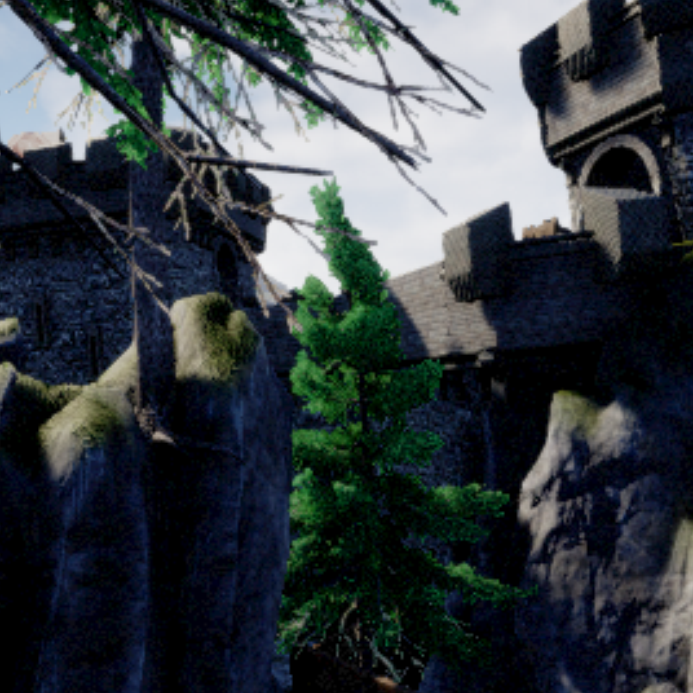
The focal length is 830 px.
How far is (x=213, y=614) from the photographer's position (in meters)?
5.54

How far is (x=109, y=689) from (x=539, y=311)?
16.5m

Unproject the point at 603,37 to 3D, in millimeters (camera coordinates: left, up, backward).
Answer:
(-6687, 8125, -21701)

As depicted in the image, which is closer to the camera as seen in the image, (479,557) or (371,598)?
(371,598)

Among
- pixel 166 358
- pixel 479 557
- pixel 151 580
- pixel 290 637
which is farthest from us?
pixel 479 557

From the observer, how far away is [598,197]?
62.1 ft

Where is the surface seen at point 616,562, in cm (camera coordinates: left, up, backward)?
(-516, -413, -1625)

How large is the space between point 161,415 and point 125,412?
0.35 meters

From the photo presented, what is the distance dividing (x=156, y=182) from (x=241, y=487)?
99.3 inches

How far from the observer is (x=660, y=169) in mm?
20755

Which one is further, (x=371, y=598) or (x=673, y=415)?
(x=673, y=415)

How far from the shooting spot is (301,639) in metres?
15.8

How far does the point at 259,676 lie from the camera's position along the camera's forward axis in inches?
237

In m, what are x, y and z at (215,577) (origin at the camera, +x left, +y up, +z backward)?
(0.88, -1.53, -5.51)

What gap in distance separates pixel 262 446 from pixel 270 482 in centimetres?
29

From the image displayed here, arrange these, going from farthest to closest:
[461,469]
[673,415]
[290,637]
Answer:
[461,469] → [673,415] → [290,637]

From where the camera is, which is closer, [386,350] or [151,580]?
[151,580]

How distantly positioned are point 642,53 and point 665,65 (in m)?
1.02

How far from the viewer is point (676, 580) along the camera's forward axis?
15.5 meters

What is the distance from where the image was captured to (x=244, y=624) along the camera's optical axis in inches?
224

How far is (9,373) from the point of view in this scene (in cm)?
592

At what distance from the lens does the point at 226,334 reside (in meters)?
6.57

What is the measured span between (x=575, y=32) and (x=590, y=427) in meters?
11.1
